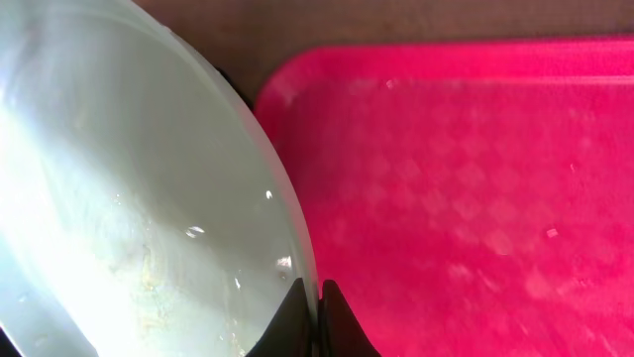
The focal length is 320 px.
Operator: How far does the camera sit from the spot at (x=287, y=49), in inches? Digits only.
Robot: 9.7
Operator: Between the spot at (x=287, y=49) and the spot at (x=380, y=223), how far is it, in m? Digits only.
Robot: 0.150
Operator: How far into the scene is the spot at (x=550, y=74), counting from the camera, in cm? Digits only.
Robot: 17.6
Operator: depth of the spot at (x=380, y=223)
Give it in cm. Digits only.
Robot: 19.9
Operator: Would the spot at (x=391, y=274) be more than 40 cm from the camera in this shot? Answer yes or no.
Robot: No
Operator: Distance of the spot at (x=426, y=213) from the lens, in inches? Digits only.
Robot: 7.5
